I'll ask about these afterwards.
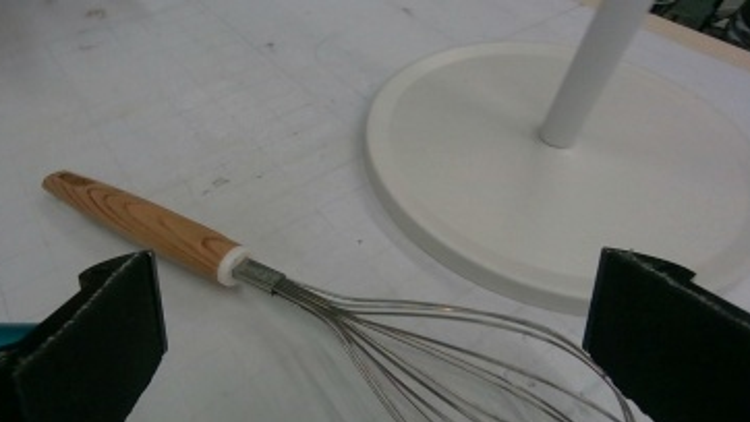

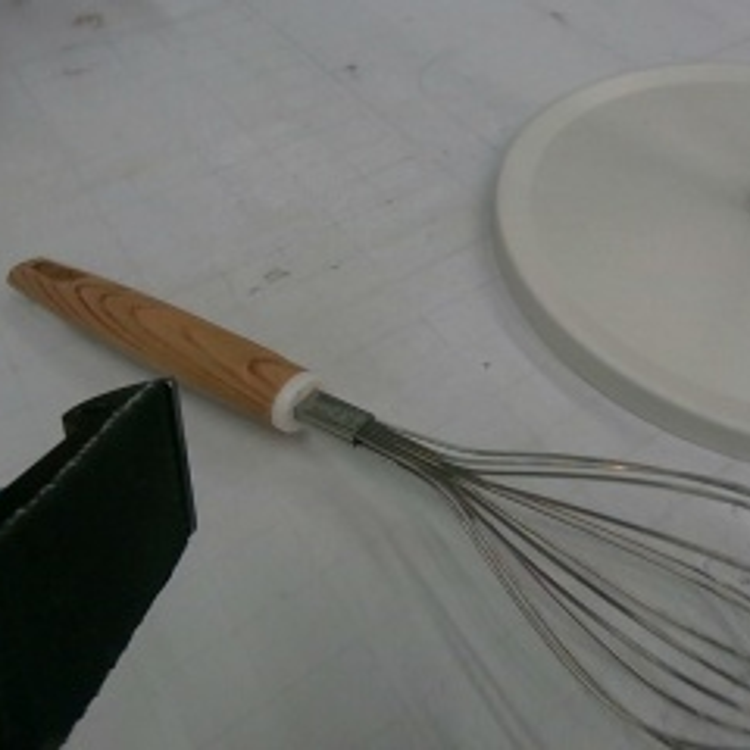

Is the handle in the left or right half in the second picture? Left
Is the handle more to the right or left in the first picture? Left
